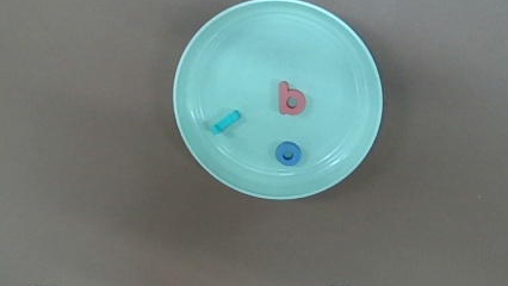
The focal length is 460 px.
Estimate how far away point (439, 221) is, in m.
0.465
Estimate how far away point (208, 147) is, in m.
0.477
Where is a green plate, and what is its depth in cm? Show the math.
Location: (243, 58)
Endpoints: (173, 98), (382, 98)
Apparent span = 382 − 173 = 209 px
Physical span ≈ 19.7 cm
Distance = focal length × physical span / apparent span = 460 × 19.7 / 209 = 43.4 cm
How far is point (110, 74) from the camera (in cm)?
49.0
